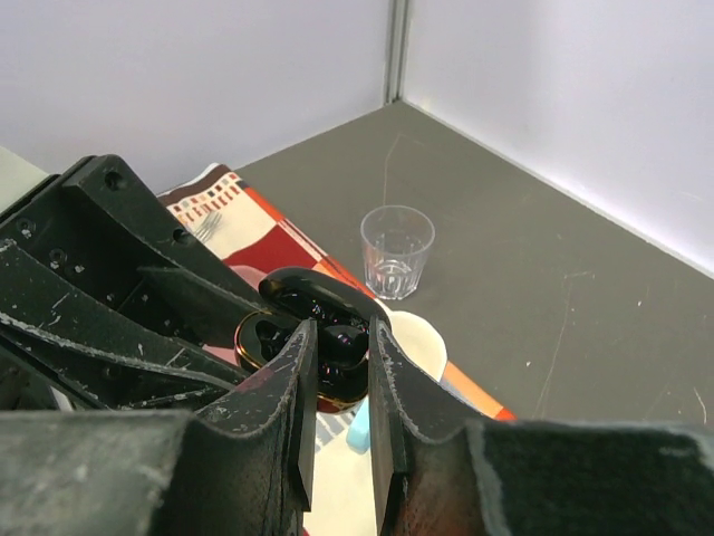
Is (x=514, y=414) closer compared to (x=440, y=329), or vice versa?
(x=514, y=414)

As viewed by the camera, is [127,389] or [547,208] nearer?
[127,389]

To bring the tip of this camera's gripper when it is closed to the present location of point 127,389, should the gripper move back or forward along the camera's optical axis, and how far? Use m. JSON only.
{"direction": "forward", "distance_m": 0.023}

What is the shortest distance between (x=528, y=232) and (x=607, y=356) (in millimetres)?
207

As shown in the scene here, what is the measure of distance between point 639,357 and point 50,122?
755 millimetres

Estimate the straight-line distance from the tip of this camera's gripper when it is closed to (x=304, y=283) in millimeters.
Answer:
24

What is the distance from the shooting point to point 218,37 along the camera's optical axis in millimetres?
608

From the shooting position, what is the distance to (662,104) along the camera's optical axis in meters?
0.56

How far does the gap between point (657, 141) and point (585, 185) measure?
0.12 m

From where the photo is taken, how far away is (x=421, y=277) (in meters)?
0.57

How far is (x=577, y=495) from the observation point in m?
0.03

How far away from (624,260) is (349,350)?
57.9 cm

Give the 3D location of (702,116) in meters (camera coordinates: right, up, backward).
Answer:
(0.426, 0.191, -0.533)

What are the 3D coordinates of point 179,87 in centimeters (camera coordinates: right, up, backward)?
(-25.1, 25.9, -61.2)

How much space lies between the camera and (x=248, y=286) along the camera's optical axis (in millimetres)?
179

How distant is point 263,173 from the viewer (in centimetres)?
70.1

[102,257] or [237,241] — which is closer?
[102,257]

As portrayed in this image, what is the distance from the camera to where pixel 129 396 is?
17.2 centimetres

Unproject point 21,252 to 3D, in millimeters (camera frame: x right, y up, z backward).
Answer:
(-108, 6, -139)

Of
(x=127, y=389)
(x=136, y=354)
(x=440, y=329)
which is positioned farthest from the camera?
(x=440, y=329)

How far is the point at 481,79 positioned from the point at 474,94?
0.097 ft

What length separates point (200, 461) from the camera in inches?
1.30

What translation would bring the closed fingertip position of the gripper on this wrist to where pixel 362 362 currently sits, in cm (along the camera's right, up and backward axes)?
(0.6, -1.2, -0.6)

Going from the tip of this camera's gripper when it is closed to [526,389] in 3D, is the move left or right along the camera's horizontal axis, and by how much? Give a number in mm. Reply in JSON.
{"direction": "right", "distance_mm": 184}

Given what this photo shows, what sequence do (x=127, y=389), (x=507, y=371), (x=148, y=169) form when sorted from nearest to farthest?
(x=127, y=389)
(x=507, y=371)
(x=148, y=169)

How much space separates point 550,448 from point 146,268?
0.18 meters

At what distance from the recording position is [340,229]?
620 mm
